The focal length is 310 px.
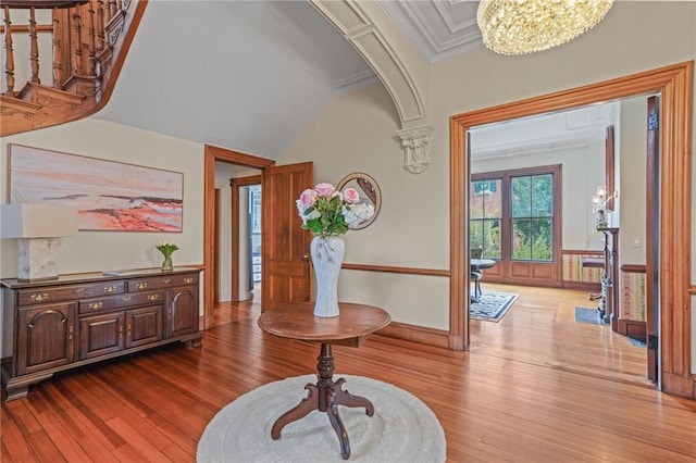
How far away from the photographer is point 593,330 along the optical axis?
12.8 feet

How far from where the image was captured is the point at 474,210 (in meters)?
8.15

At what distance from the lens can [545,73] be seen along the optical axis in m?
2.87

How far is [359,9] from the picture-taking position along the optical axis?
2.36 meters

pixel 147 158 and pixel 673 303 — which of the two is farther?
pixel 147 158

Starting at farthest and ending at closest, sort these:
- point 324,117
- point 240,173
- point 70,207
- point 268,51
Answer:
point 240,173, point 324,117, point 268,51, point 70,207

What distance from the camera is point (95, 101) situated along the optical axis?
3.10 metres

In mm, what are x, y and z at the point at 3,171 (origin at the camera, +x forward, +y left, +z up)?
(2646, 2968, 520)

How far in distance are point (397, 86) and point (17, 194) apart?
3.67 metres

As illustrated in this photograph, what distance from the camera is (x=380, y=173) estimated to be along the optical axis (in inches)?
152

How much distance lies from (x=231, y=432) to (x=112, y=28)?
367 cm

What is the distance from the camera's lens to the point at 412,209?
3605 millimetres

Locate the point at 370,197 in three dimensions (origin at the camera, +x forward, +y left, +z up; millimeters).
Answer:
(3947, -287, 441)

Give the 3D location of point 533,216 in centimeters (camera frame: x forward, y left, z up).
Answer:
(733, -443, 35)

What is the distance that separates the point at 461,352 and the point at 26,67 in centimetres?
557

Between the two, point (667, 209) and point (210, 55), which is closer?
point (667, 209)

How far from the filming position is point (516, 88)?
3010mm

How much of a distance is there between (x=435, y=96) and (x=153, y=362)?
13.3 ft

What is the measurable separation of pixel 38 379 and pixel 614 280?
610 cm

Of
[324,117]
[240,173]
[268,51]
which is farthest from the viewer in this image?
[240,173]

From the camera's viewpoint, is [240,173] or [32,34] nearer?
[32,34]

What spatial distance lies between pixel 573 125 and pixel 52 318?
7.95m

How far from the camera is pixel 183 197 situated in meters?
3.88
